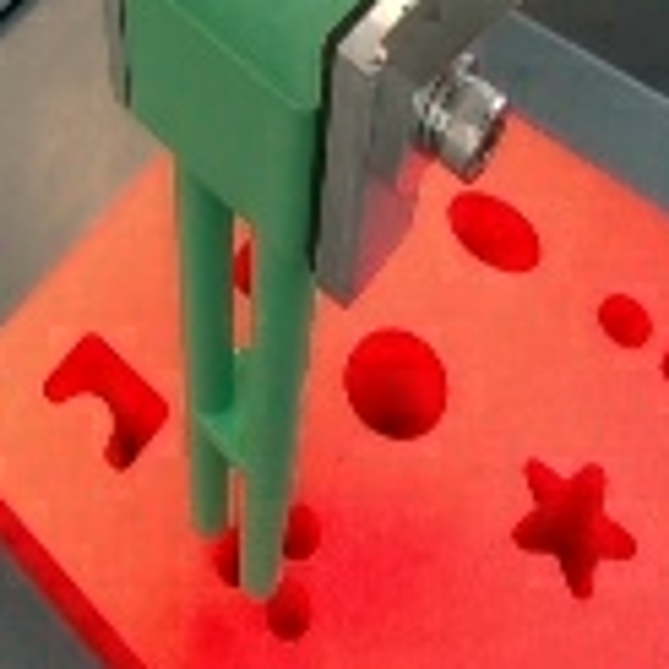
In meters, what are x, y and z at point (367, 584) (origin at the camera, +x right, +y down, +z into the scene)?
(0.009, 0.058, 0.268)

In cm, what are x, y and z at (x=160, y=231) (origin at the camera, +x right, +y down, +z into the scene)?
(-6.8, -3.0, 32.5)

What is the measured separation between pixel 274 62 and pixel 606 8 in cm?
38.0

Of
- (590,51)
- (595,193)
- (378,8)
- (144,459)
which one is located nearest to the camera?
(378,8)

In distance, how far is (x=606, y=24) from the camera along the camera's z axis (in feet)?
1.50

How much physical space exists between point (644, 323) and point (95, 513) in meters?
0.20

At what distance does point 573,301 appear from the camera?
32.7 cm

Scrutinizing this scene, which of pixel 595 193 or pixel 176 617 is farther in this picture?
pixel 595 193

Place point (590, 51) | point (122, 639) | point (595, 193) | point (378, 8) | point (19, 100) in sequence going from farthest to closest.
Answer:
point (590, 51) → point (19, 100) → point (595, 193) → point (122, 639) → point (378, 8)

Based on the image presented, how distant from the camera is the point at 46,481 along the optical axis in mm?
272

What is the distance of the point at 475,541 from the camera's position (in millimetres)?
278

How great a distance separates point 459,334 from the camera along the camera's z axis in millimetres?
315

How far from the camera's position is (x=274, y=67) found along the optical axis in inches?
4.62

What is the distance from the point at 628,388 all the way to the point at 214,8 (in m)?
0.23

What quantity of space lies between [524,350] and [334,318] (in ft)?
0.22

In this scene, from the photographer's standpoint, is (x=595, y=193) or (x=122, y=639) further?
(x=595, y=193)

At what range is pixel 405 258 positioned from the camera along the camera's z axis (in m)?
0.33

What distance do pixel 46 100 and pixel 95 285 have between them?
0.494ft

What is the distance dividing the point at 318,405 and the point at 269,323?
0.457 feet

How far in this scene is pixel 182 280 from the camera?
0.17 metres

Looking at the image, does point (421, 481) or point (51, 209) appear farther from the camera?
point (51, 209)

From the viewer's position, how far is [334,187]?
12.2cm

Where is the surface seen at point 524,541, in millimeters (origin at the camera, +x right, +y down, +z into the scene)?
(64, 53, 302)
